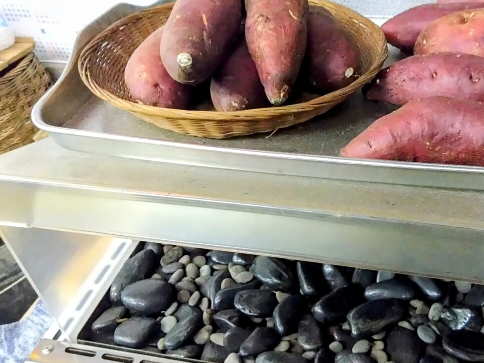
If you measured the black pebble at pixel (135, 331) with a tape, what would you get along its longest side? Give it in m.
Around 0.046 m long.
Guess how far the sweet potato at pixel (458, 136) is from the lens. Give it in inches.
Around 21.1 in.
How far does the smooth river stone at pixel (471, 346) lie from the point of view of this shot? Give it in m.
Close to 0.630 m.
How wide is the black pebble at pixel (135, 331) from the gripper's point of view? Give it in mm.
29 mm or so.
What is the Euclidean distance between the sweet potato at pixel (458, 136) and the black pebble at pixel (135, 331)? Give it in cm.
Around 36.3 cm.
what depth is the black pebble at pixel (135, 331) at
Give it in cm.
Its depth is about 66.0 cm.
